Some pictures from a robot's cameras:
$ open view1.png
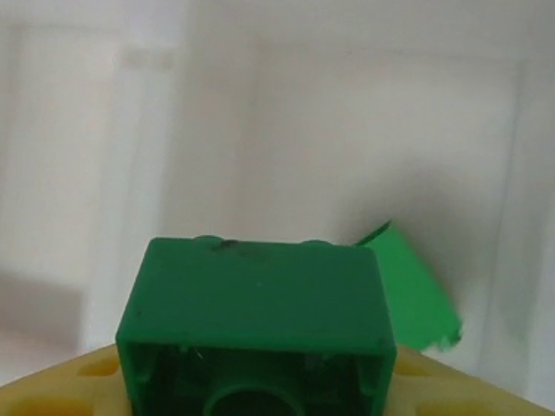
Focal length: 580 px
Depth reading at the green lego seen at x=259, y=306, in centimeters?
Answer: About 7.1 cm
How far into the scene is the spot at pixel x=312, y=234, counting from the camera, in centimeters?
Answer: About 22.9 cm
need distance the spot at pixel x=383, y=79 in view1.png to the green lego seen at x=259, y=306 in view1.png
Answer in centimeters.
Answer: About 16.7 cm
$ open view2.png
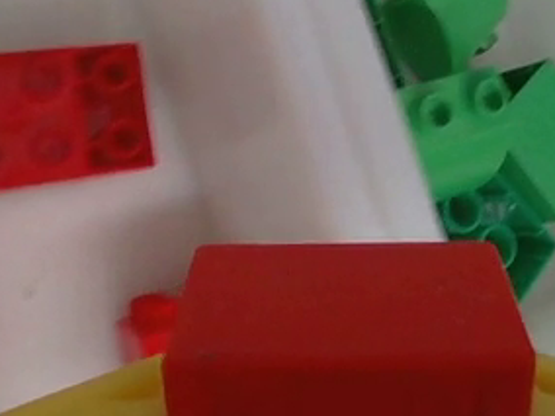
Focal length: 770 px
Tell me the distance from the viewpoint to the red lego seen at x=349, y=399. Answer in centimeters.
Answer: About 6.9 cm
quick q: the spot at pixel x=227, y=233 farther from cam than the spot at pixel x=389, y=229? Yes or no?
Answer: Yes
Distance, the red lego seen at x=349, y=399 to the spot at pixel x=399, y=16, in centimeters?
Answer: About 16.7 cm
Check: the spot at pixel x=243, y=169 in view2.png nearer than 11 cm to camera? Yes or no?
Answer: No
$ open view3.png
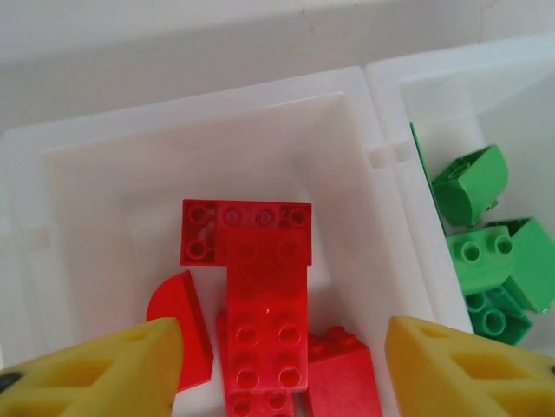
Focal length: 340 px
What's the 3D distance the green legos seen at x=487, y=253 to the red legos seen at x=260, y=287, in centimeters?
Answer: About 9.7 cm
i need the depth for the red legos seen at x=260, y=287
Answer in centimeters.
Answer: About 13.1 cm
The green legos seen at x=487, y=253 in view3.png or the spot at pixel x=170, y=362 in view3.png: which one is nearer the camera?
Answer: The spot at pixel x=170, y=362 in view3.png
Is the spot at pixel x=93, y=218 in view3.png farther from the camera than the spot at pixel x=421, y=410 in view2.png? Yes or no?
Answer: Yes
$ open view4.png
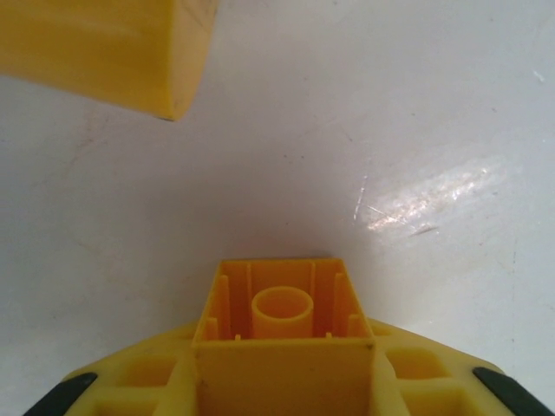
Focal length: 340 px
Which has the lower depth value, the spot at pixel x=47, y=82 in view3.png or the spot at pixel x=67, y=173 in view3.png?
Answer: The spot at pixel x=67, y=173 in view3.png
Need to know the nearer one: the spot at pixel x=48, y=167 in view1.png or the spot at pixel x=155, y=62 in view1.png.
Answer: The spot at pixel x=155, y=62 in view1.png
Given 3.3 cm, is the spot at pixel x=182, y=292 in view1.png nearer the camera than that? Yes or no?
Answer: No
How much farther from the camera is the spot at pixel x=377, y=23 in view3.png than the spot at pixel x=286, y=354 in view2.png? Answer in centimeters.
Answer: 14.2 cm
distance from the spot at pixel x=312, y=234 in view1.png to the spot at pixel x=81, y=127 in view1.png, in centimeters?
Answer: About 11.4 cm
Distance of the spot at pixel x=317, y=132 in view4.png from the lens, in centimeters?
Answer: About 7.8 cm
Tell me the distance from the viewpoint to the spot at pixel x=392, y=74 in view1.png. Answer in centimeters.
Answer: About 21.9 cm
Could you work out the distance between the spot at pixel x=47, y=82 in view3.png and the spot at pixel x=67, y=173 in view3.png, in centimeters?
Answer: About 10.1 cm
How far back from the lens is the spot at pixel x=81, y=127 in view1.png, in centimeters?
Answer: About 25.3 cm
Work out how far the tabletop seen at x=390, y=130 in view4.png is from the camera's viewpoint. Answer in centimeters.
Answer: About 8.0 cm
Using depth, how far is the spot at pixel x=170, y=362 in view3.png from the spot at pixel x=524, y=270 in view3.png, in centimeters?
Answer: About 17.4 cm
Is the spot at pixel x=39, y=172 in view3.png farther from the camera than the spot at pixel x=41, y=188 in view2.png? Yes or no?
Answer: No
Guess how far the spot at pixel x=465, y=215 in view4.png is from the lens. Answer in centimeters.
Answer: About 8.9 cm
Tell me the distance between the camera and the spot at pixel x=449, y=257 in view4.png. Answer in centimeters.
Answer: About 9.3 cm
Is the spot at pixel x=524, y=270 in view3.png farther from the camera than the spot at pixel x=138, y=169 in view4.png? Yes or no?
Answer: Yes
